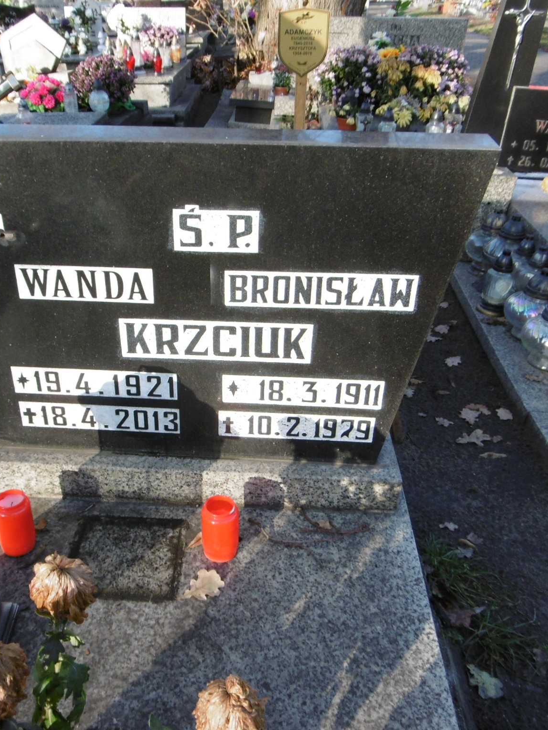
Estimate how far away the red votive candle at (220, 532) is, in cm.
122.1
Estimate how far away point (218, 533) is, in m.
1.188
